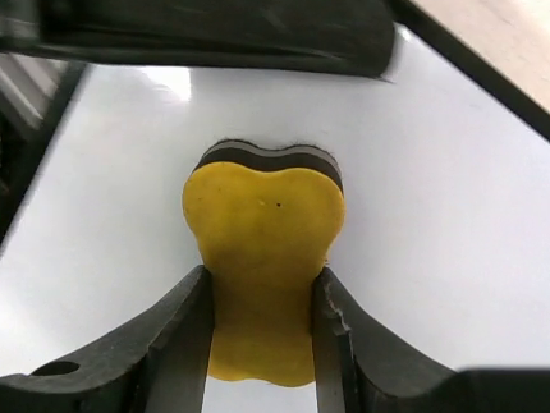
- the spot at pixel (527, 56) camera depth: 7.8 in
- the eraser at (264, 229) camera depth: 5.1 in
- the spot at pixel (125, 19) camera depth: 4.2 in
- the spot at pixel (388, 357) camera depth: 3.2 in
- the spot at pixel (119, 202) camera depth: 6.0 in
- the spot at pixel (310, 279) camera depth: 5.3 in
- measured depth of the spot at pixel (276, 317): 5.6 in
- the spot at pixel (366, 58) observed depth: 4.7 in
